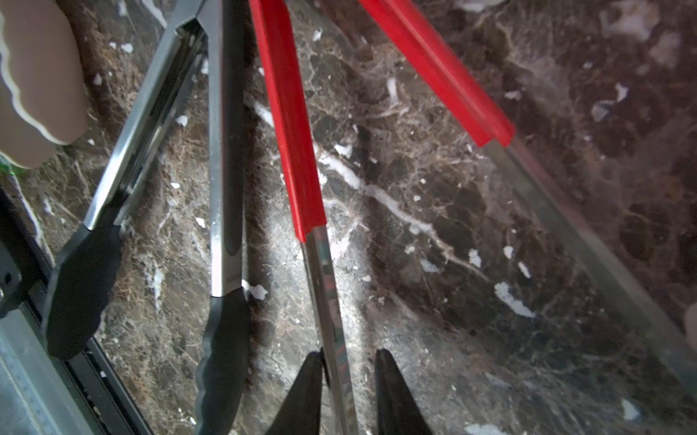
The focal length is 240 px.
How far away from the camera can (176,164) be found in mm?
145

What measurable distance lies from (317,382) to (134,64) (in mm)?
190

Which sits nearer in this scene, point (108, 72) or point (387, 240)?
point (387, 240)

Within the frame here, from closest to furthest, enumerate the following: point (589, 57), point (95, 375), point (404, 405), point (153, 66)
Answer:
point (404, 405)
point (589, 57)
point (153, 66)
point (95, 375)

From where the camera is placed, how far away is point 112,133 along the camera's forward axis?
0.155 m

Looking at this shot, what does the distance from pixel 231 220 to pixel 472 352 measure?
12.7 cm

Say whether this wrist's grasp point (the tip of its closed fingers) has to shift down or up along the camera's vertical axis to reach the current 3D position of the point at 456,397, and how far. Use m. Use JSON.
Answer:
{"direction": "down", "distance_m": 0.026}

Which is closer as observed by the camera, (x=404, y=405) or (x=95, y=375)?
(x=404, y=405)

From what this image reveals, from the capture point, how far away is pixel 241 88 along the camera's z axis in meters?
0.120

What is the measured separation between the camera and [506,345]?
107 millimetres

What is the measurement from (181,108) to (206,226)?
0.064 m

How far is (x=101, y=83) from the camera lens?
0.501ft

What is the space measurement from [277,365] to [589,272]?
0.155 m

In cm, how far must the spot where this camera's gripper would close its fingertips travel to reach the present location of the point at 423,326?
4.2

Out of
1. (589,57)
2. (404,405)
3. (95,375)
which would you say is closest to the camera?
(404,405)

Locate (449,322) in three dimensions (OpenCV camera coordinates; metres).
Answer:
(0.048, 0.043, 0.113)

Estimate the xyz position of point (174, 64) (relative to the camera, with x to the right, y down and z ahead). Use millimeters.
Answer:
(-84, -73, 120)

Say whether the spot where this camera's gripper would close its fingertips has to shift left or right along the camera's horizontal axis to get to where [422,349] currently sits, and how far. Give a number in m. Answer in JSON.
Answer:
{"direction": "right", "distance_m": 0.037}

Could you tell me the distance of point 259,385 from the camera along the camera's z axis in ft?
0.480

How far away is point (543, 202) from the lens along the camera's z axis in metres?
0.096

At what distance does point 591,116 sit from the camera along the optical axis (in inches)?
3.56

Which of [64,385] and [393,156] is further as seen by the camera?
[64,385]

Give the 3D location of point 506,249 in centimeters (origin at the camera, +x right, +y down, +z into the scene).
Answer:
(6.8, 1.0, 10.3)

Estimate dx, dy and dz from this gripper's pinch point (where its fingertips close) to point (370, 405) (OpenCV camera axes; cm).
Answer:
(1.2, 3.8, 3.3)

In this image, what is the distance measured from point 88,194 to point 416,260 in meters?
0.220

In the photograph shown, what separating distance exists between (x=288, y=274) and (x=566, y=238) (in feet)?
0.412

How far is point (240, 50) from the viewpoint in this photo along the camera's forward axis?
11.9 centimetres
